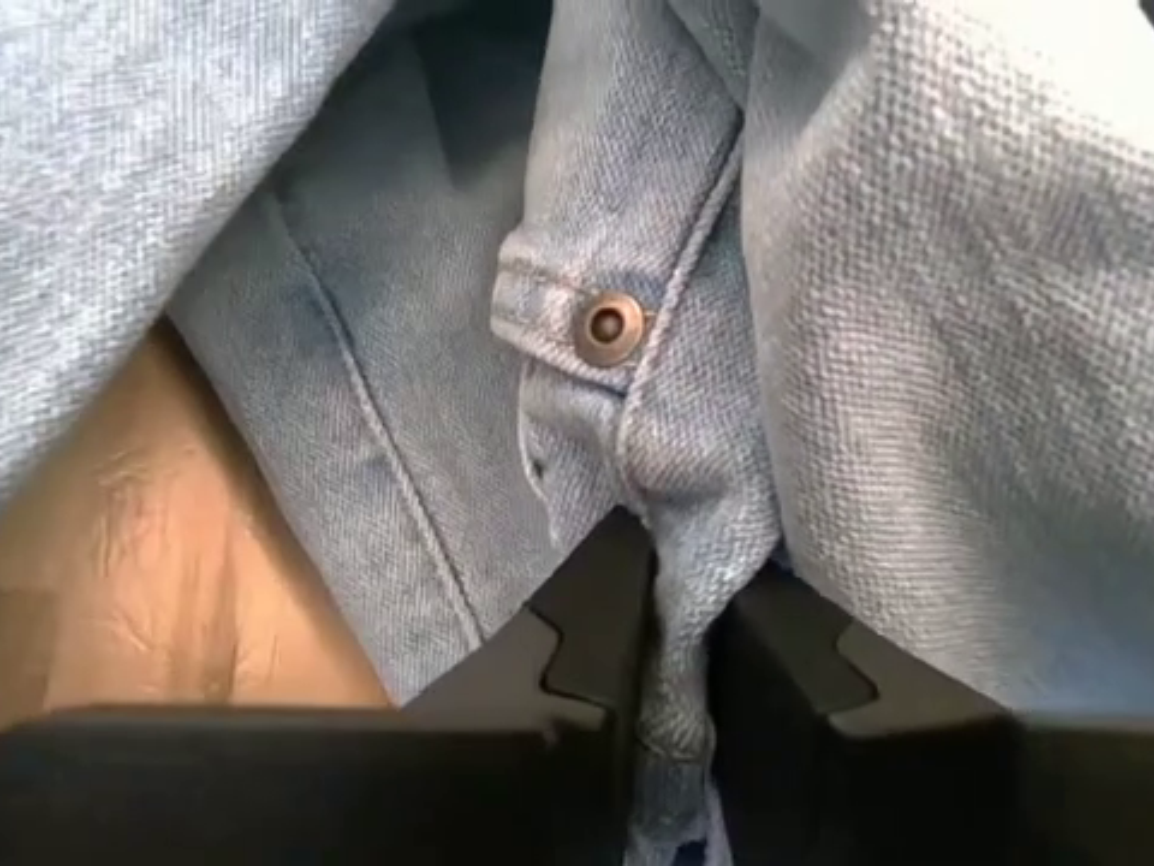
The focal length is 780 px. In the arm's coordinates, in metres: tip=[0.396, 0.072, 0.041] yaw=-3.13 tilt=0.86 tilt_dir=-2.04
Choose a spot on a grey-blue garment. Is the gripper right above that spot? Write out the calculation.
Grey-blue garment: at (674, 515)
Spot straight below the gripper: (667, 567)
Gap right in the picture ~ -0.011 m
Gap up in the picture ~ 0.002 m
Picture right, in the arm's axes = (cos(yaw), sin(yaw)) = (cos(-3.13), sin(-3.13)) = (-1.000, -0.012)
Picture up, in the arm's axes = (-sin(yaw), cos(yaw)) = (0.012, -1.000)
Move = gap right * picture right + gap up * picture up = -0.011 * (-1.000, -0.012) + 0.002 * (0.012, -1.000) = (0.011, -0.002) m
New position = tip + move = (0.396, 0.072) + (0.011, -0.002) = (0.407, 0.070) m
Distance to move = sqrt(0.011**2 + (-0.002)**2) = 0.011 m
Lined up (within 0.02 m)? 0.011 < 0.02, so yes
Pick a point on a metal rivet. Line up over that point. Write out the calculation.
Metal rivet: at (607, 325)
Spot straight below the gripper: (667, 567)
Gap right in the picture ~ -0.020 m
Gap up in the picture ~ 0.024 m
Picture right, in the arm's axes = (cos(yaw), sin(yaw)) = (cos(-3.13), sin(-3.13)) = (-1.000, -0.012)
Picture up, in the arm's axes = (-sin(yaw), cos(yaw)) = (0.012, -1.000)
Move = gap right * picture right + gap up * picture up = -0.020 * (-1.000, -0.012) + 0.024 * (0.012, -1.000) = (0.020, -0.024) m
New position = tip + move = (0.396, 0.072) + (0.020, -0.024) = (0.416, 0.048) m
Distance to move = sqrt(0.020**2 + (-0.024)**2) = 0.031 m
Lined up before the move (within 0.02 m)? 0.031 >= 0.02, so no
